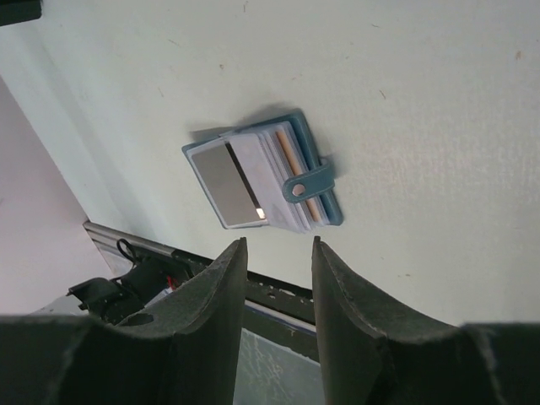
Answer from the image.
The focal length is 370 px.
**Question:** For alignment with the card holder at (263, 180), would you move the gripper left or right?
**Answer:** left

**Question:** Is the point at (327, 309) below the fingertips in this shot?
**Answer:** yes

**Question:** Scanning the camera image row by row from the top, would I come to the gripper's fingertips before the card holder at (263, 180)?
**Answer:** no

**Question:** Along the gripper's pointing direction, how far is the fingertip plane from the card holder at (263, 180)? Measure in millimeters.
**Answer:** about 136mm

